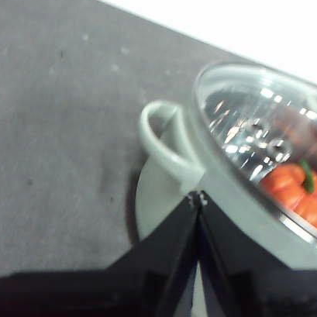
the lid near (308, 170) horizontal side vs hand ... right
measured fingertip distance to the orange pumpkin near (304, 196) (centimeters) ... 19.0
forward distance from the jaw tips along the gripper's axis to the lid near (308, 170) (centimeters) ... 16.5
